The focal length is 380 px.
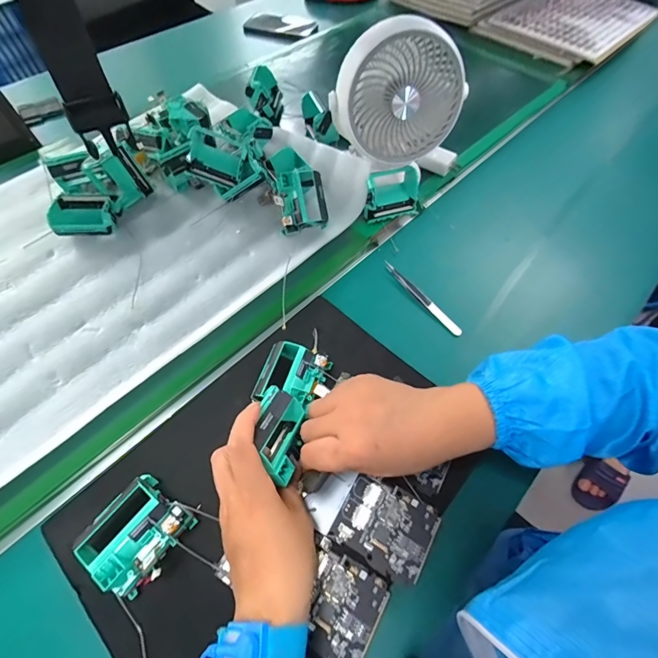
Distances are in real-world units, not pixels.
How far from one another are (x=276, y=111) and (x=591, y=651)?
28.47 inches

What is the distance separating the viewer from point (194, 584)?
29.9 centimetres

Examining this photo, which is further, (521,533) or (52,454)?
(521,533)

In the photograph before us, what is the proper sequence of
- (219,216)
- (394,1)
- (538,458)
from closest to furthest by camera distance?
(538,458) < (219,216) < (394,1)

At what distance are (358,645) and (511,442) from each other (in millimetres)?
191

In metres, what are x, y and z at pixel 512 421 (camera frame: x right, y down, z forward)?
(0.139, 0.070, 0.287)

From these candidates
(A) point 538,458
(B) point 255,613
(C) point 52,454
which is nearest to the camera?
(B) point 255,613

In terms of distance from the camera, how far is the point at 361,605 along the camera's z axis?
295mm

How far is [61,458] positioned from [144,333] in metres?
0.14

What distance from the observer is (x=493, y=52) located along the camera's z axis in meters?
0.81

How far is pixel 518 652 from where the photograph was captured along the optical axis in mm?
212

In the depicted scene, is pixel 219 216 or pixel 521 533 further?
pixel 219 216

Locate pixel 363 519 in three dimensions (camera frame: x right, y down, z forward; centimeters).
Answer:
(2.9, 16.2, 32.2)

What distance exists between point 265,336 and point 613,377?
1.056ft

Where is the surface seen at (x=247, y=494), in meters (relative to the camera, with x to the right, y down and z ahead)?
(-0.057, 0.116, 0.264)

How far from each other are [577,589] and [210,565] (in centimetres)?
25.8

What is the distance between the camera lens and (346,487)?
337 millimetres

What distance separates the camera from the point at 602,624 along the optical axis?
194 mm

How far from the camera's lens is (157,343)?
0.41 metres

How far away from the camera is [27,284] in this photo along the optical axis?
449mm

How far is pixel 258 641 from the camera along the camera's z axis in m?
0.22

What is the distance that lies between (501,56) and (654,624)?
977 mm

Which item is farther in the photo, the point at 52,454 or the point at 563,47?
the point at 563,47
